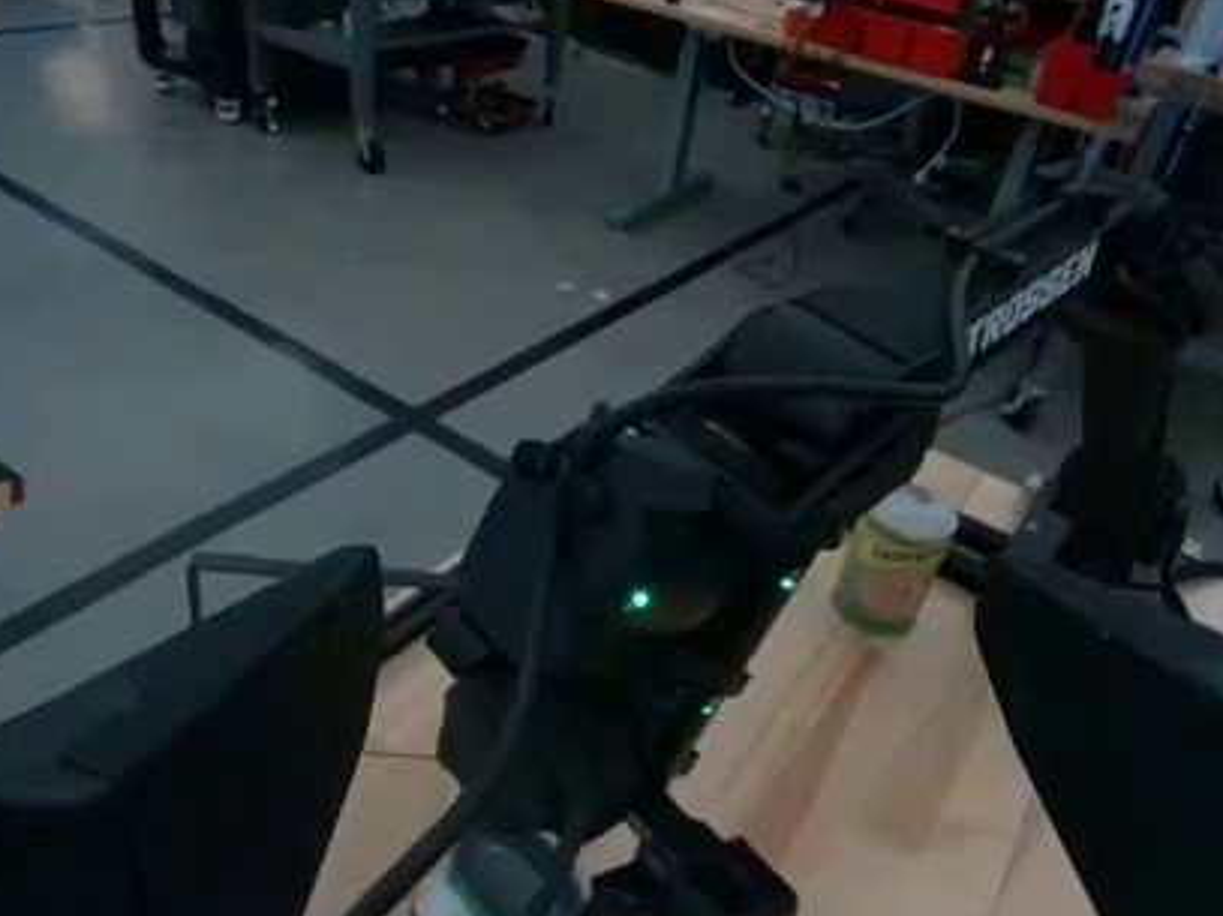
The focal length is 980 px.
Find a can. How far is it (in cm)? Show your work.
Position in the image: (899, 536)
Edges: (861, 626), (924, 489)
Size in the image = √((924 − 861)² + (626 − 489)²) = 151 px
Actual size ≈ 11.4 cm
Distance from the camera = focal length × actual size ÷ size in the image = 980 × 11.4 ÷ 151 = 74.0 cm
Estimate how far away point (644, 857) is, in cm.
35.7
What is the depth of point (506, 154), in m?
4.115
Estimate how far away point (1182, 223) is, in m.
0.446
